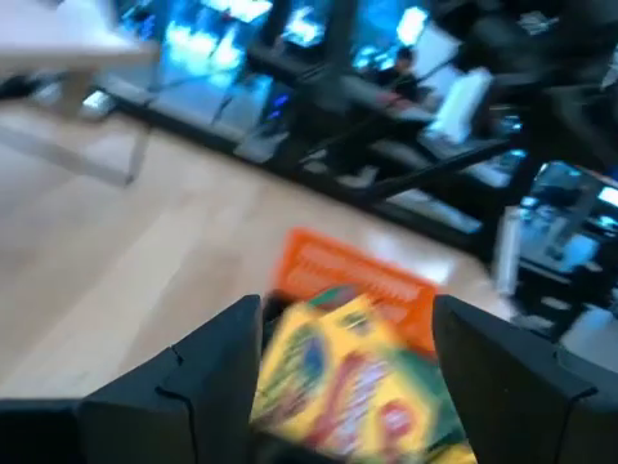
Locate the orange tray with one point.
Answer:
(361, 284)

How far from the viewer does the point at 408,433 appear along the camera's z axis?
0.716ft

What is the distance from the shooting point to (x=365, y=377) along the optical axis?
0.235 meters

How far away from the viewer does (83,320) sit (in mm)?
268

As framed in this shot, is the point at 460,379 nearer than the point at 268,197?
Yes

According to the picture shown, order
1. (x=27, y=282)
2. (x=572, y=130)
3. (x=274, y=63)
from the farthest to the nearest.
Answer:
(x=274, y=63) > (x=572, y=130) > (x=27, y=282)

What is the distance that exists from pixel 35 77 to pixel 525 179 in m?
0.743

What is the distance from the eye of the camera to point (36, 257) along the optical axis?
0.302m

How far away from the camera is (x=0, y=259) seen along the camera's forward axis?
11.23 inches

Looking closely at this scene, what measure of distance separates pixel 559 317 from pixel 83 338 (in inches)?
30.82

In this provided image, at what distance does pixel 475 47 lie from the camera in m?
0.412

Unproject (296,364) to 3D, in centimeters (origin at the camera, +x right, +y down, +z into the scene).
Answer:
(-0.7, 7.6, 23.8)

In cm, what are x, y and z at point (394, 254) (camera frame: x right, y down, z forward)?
(12.1, 3.2, 59.1)

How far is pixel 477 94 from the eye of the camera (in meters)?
0.328

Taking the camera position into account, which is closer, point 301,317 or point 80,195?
point 301,317

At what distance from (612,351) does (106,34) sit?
11.597 ft

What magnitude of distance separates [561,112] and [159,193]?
15.49 inches

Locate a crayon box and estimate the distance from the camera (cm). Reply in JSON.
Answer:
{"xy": [343, 379], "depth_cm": 23.4}

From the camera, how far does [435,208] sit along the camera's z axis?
0.822m
